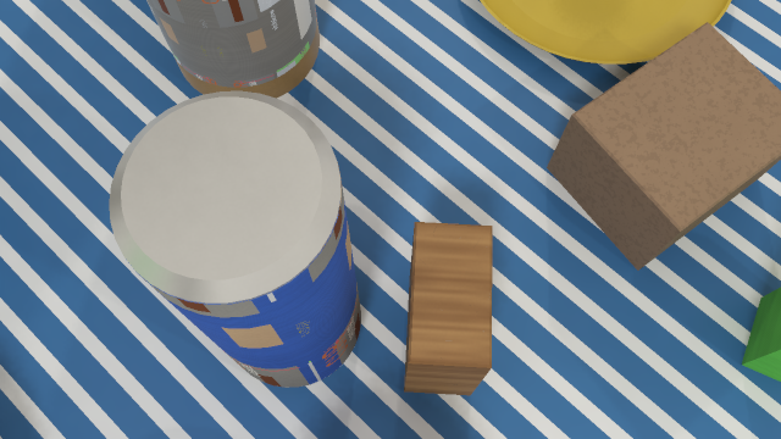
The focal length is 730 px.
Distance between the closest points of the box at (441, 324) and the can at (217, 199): 1.8 centimeters
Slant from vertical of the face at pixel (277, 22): 0 degrees
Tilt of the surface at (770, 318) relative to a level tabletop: 90 degrees
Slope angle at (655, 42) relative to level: 21 degrees
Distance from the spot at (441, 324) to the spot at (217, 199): 9.0 centimeters
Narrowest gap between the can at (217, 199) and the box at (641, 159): 9.8 centimeters
